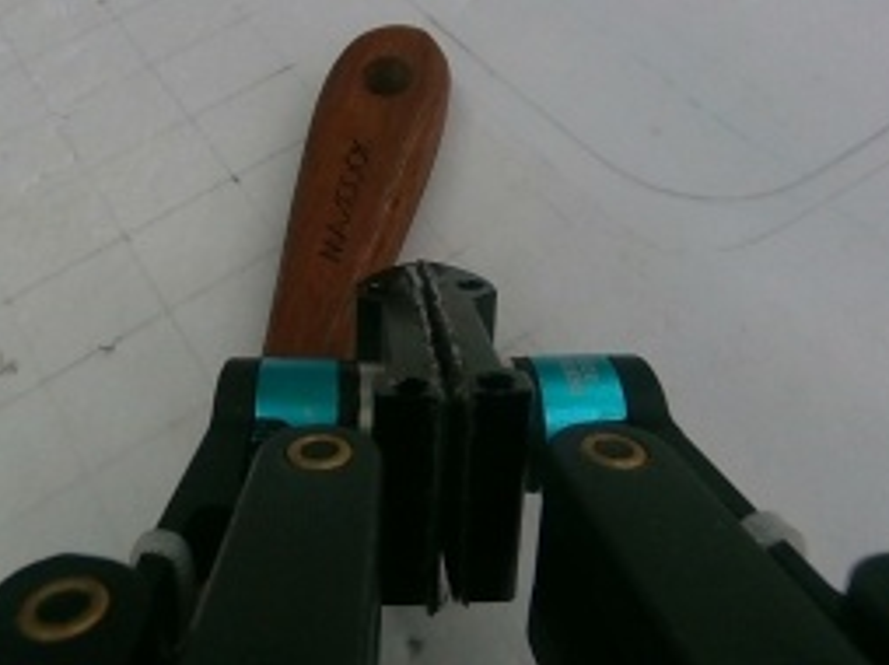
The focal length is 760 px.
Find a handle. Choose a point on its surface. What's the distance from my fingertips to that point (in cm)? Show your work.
Where the fingertips would meet: pixel (399, 348), depth ~ 11.2 cm
Handle: pixel (383, 99), depth ~ 13.5 cm
Forward = object depth - fingertip depth = 13.5 - 11.2 = 2.3 cm
Right of the fingertips ~ -0.1 cm
Down from the fingertips ~ -4.3 cm
Straight-line distance = sqrt(forward**2 + right**2 + down**2) = sqrt(2.3**2 + (-0.1)**2 + (-4.3)**2) = 4.9 cm
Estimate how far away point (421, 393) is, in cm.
7.5
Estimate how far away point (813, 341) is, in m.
0.116
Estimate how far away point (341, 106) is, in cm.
13.6
